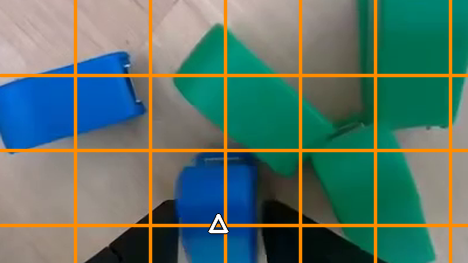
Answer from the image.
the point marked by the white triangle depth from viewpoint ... 90 mm
